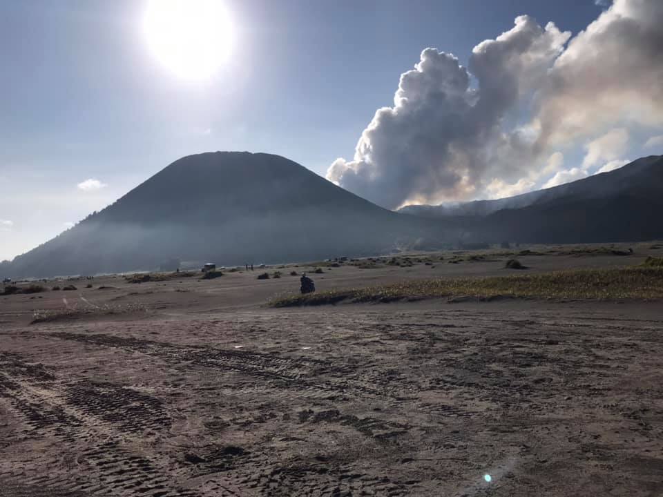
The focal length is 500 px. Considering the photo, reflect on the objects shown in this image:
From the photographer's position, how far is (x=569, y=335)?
11.3 m

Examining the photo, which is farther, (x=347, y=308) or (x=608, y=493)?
(x=347, y=308)

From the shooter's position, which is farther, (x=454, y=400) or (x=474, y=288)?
(x=474, y=288)

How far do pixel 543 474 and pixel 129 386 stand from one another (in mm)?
6722

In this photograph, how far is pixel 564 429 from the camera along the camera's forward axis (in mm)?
5555

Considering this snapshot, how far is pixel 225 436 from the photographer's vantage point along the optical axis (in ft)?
19.3

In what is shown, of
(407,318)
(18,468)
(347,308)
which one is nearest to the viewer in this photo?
(18,468)

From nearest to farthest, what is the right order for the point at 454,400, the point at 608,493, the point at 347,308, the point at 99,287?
1. the point at 608,493
2. the point at 454,400
3. the point at 347,308
4. the point at 99,287

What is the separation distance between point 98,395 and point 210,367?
2258mm

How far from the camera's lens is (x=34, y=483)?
4855 mm

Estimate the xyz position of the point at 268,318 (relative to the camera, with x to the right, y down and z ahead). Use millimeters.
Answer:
(-2316, 2569, 18391)

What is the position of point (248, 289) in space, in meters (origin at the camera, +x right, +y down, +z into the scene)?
(-6.31, 3.14, 38.38)

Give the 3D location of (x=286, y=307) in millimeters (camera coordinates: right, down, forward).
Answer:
(-2158, 2817, 23938)

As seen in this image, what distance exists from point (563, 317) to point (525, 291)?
653cm

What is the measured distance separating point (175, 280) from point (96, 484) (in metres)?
60.6

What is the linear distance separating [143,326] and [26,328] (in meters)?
6.37

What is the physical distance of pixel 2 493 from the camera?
4699 millimetres

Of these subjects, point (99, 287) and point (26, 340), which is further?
point (99, 287)

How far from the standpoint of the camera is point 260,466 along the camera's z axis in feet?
16.4

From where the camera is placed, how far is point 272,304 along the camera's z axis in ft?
82.7

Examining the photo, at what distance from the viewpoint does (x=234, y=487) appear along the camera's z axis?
15.0ft

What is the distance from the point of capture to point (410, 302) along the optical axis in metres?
21.0

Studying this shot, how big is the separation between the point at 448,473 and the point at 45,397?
6679 mm
